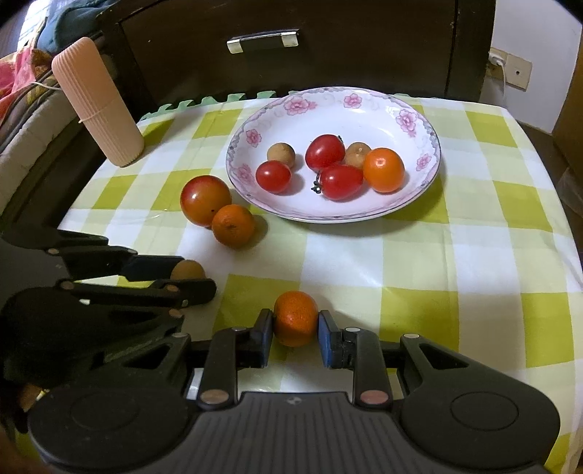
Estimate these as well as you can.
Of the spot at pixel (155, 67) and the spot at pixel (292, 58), the spot at pixel (155, 67) is higher.
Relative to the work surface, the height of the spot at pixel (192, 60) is 7 cm.
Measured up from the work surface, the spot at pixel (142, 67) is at 9 cm.
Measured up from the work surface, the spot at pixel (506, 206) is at 0 cm.
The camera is 17 cm above the work surface.
